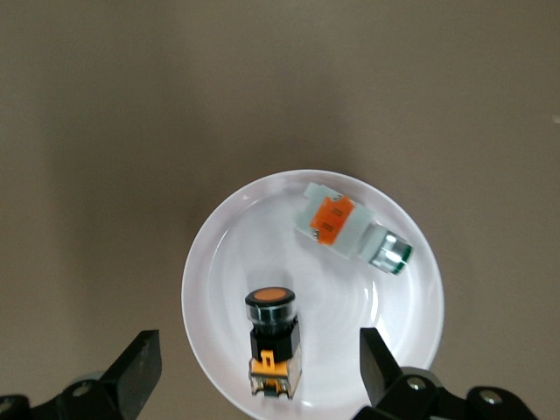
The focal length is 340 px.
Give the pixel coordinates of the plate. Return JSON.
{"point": [210, 263]}
